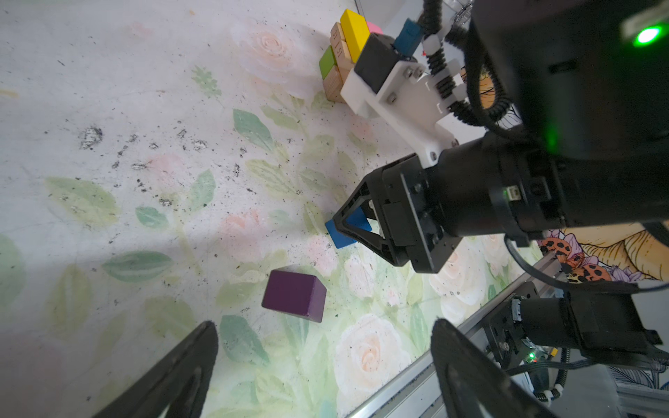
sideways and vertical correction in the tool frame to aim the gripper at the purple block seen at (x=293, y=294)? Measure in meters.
You'd move 0.025 meters left and 0.061 meters down.
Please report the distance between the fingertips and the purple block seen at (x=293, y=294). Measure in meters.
That's about 0.101 meters.
